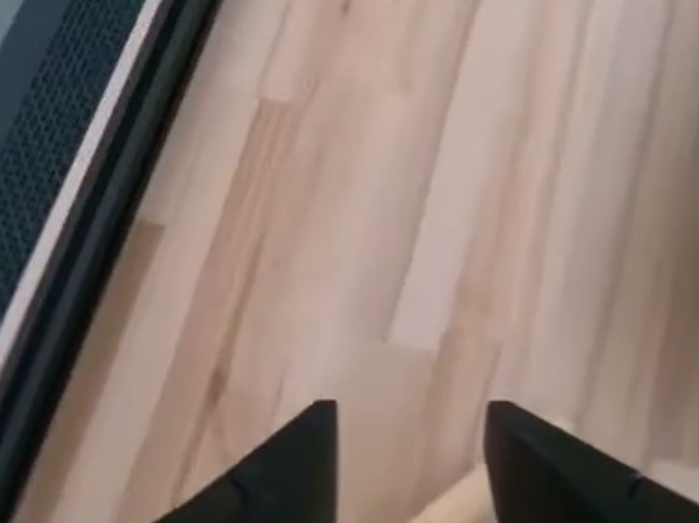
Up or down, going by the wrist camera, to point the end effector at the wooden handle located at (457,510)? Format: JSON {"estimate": "down"}
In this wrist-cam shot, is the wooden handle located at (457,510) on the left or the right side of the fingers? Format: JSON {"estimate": "right"}
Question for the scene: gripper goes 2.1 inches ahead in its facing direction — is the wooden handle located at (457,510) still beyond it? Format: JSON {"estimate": true}
